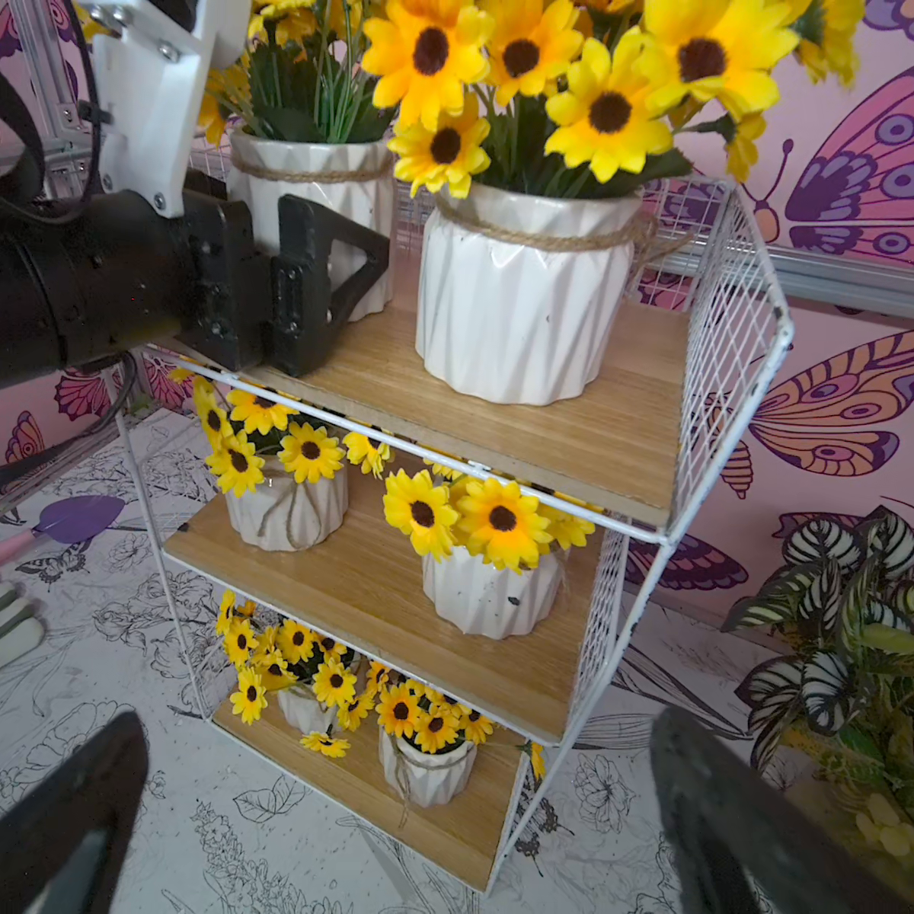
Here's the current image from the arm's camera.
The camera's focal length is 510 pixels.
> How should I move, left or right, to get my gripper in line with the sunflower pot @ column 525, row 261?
I'd say right.
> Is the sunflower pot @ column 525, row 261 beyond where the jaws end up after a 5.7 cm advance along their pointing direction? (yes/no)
yes
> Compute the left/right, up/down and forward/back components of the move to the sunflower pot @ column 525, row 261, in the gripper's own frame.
Shift 4.6 cm right, 6.0 cm up and 14.0 cm forward.
